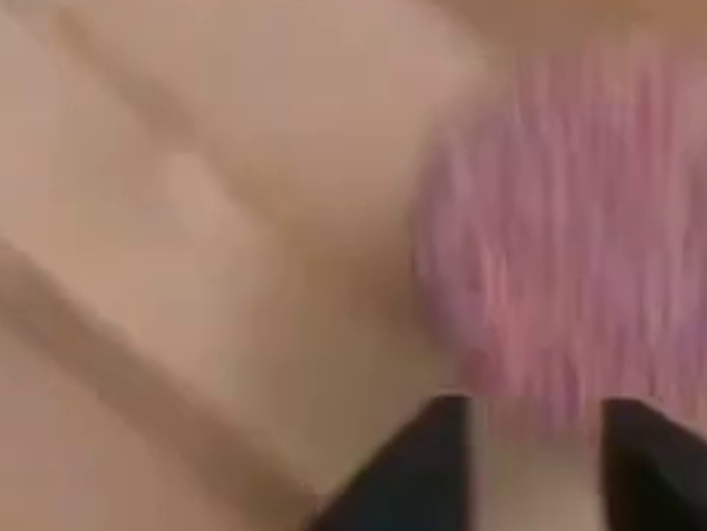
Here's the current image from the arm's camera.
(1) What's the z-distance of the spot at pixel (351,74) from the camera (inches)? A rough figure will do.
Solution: 8
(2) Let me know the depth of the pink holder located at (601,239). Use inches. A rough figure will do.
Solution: 6
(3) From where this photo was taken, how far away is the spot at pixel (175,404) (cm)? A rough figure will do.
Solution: 20
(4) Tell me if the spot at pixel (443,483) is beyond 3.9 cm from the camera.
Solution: Yes.
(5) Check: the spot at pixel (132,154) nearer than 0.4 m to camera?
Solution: Yes.
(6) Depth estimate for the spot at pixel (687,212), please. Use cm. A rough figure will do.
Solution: 14
